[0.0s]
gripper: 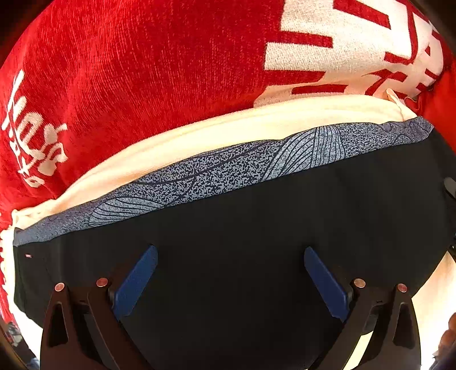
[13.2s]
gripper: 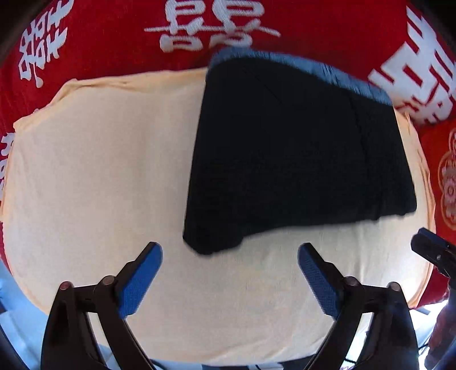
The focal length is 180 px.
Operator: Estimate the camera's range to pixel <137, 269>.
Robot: around 7.6 cm
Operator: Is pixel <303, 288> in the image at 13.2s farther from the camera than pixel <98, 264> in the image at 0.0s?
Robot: yes
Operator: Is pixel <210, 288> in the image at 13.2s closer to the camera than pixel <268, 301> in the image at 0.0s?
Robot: no
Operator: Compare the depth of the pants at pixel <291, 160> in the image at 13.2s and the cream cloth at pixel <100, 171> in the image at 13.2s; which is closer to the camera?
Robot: the pants
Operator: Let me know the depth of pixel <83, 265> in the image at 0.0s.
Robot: around 12.8 cm
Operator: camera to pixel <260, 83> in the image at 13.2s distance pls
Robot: around 14.7 cm
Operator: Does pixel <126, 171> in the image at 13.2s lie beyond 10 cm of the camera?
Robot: yes
